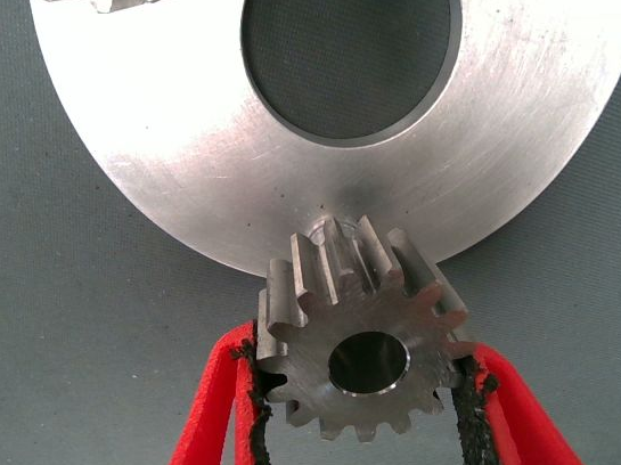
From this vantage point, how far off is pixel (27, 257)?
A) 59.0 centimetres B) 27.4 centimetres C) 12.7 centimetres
C) 12.7 centimetres
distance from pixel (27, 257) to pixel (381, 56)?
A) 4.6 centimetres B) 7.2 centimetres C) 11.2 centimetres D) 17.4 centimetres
C) 11.2 centimetres
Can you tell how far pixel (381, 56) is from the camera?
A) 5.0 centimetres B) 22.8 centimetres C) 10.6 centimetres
C) 10.6 centimetres
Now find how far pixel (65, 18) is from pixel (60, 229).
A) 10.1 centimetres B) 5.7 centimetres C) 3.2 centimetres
B) 5.7 centimetres
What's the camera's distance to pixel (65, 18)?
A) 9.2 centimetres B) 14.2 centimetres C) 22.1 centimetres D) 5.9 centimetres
A) 9.2 centimetres
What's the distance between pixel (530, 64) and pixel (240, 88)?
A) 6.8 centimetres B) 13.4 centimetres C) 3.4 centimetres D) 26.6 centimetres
A) 6.8 centimetres
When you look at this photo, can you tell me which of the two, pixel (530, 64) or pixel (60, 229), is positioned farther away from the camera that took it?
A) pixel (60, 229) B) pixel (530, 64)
A) pixel (60, 229)
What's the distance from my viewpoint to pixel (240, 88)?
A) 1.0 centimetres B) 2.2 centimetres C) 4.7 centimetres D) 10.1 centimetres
D) 10.1 centimetres
